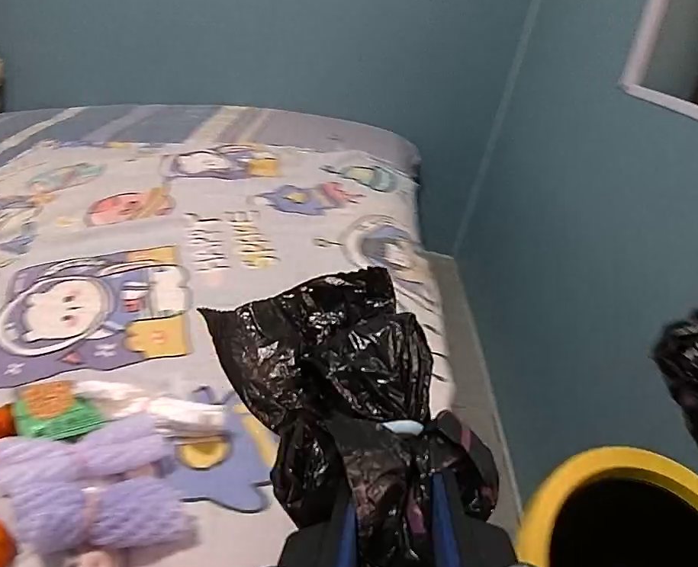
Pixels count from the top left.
### depth from camera for the bed at pixel (104,216)
Reply in plain English.
Close to 719mm.

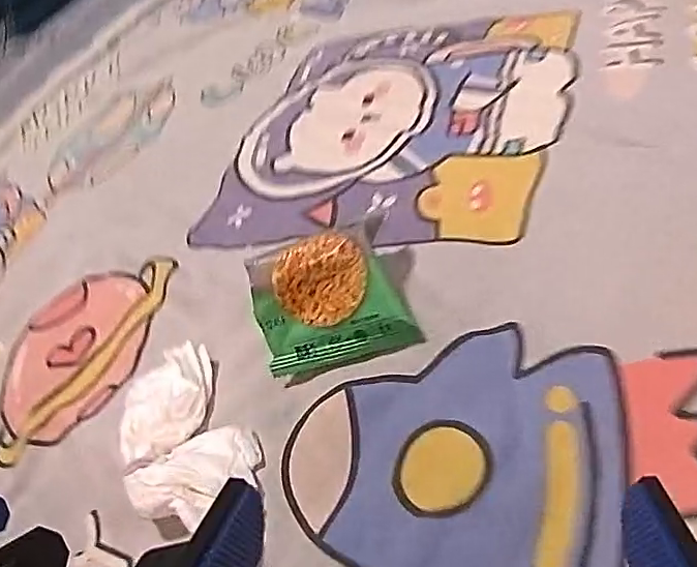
### depth from camera for the surface at (532,108)
Reply in plain English.
Close to 388mm.

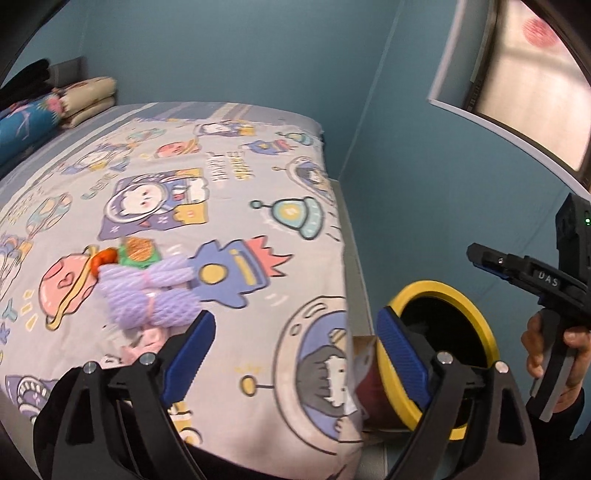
### depth from camera for the surface at (259,69)
Reply in plain English.
Close to 1187mm.

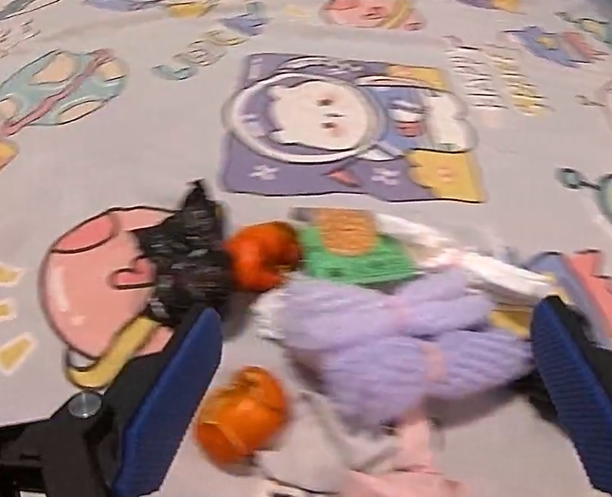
### depth from camera for the green packet at pixel (352,251)
Reply in plain English.
Close to 327mm.

